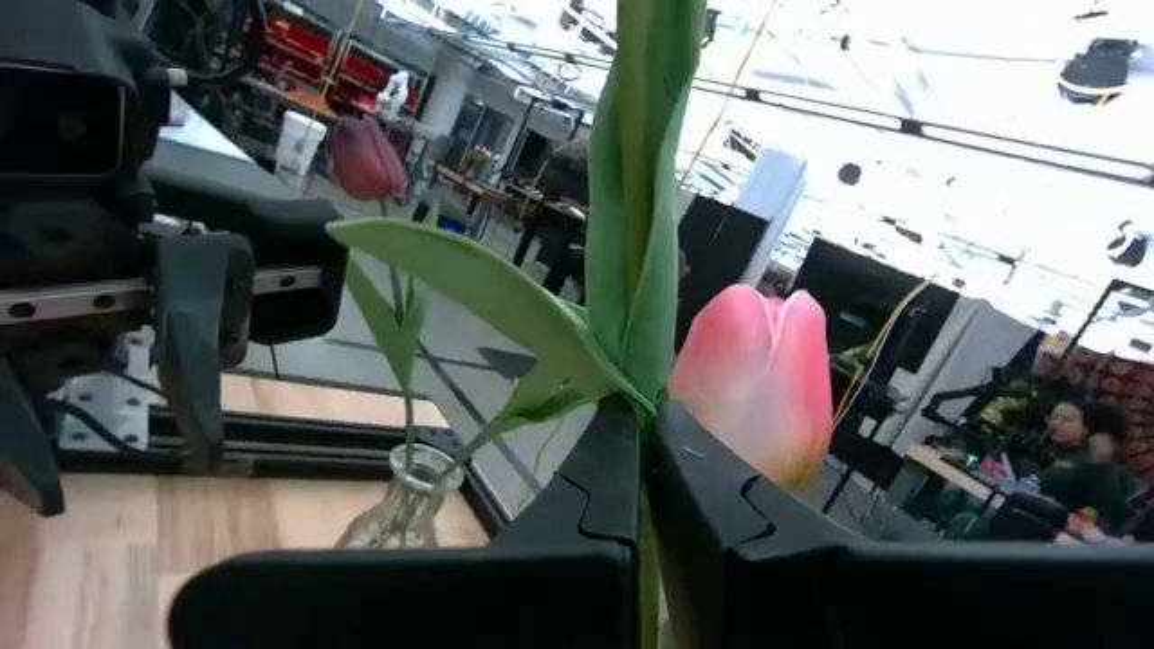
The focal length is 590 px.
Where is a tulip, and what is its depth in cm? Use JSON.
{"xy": [363, 154], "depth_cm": 30.9}
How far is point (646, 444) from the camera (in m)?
0.090
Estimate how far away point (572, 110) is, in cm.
522.5
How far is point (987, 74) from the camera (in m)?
3.779
